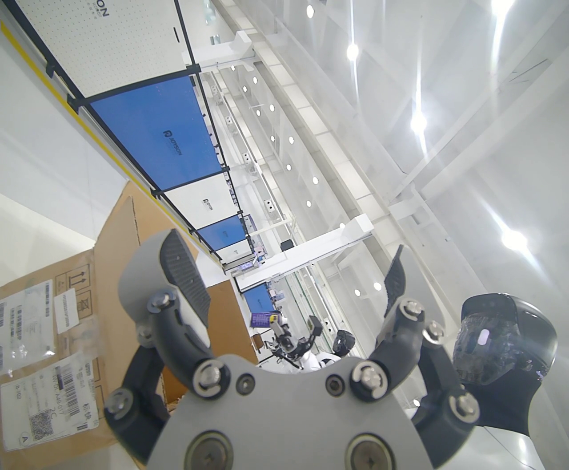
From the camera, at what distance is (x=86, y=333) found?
233 millimetres

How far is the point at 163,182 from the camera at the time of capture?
2913mm

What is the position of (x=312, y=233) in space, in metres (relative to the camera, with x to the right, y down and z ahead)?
(0.798, -0.054, 7.488)

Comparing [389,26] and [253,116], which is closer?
[389,26]

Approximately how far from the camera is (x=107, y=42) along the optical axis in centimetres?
151.0

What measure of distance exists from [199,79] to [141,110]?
2.179 feet

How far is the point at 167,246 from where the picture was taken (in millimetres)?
95

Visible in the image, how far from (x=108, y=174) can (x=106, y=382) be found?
252.9 cm

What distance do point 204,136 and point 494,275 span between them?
541.9 cm

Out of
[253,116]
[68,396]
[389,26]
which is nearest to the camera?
[68,396]

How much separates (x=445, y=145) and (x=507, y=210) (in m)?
1.507

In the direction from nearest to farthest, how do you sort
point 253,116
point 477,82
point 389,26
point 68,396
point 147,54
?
1. point 68,396
2. point 147,54
3. point 477,82
4. point 389,26
5. point 253,116

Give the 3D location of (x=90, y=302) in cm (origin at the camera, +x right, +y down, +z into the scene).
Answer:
(-24.7, 8.3, 24.8)

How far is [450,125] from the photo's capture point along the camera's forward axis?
11.623 feet

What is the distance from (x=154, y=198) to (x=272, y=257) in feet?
12.976

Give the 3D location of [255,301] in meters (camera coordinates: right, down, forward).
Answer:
(-1.091, 2.109, 6.652)

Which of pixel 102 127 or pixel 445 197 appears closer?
pixel 102 127

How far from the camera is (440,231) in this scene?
169.90 inches

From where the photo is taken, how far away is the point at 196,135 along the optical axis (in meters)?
2.543

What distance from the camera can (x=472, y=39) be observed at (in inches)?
106.99

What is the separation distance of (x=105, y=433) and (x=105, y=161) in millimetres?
2649

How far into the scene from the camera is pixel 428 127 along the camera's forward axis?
3882 millimetres

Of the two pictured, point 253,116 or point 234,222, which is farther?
point 253,116
